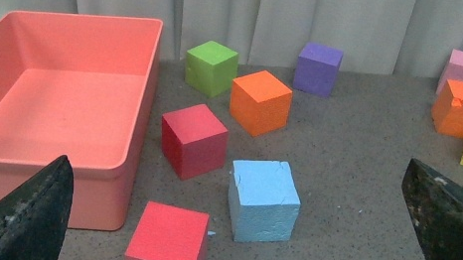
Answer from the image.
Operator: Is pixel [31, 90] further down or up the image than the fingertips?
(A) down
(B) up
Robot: (B) up
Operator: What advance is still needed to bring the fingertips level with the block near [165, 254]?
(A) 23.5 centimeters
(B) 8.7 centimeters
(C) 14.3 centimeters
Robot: (C) 14.3 centimeters
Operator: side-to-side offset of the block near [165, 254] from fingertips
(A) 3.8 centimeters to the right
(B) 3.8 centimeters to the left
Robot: (B) 3.8 centimeters to the left
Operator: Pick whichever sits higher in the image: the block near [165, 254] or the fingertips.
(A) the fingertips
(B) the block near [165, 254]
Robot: (A) the fingertips
